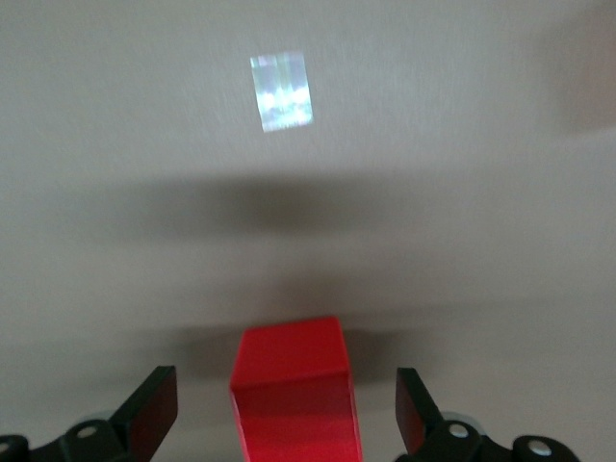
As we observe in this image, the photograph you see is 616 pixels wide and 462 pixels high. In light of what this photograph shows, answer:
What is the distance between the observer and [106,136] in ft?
0.55

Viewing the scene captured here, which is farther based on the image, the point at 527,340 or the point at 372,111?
the point at 527,340

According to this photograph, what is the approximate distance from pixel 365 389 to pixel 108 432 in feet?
0.44

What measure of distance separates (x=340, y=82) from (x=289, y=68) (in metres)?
0.02

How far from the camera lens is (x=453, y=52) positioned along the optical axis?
0.17m

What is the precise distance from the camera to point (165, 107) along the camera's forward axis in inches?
6.57

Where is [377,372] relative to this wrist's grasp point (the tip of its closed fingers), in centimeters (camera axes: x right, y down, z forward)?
(4.7, 1.3, 3.8)

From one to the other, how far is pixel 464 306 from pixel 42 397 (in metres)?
0.23

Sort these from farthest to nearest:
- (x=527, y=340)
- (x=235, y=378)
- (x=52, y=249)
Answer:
(x=527, y=340), (x=52, y=249), (x=235, y=378)

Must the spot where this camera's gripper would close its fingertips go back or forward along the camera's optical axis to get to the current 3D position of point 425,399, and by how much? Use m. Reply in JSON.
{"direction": "back", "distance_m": 0.043}

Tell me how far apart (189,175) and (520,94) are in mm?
160

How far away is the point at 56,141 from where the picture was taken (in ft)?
0.55

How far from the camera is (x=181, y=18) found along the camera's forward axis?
0.16m

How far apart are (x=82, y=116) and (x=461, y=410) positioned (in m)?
0.25

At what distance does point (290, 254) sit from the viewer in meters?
0.18

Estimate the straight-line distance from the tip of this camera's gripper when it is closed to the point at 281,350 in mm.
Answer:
11

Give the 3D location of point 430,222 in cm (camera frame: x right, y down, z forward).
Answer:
(5.9, -0.6, 18.5)

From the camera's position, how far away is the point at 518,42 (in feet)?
0.55

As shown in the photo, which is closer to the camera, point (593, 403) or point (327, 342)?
point (327, 342)

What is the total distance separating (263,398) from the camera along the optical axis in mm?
148

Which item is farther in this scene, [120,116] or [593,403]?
[593,403]

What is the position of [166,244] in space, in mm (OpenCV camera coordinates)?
(-70, 5, 181)

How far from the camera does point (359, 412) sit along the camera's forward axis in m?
0.21

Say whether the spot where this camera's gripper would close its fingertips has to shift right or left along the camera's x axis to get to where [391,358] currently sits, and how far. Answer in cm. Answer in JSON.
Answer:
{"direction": "right", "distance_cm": 5.4}

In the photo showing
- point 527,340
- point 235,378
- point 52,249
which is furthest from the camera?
point 527,340

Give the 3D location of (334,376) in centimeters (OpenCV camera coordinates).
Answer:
(0.9, 5.7, 14.9)

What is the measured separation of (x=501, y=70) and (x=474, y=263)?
0.305ft
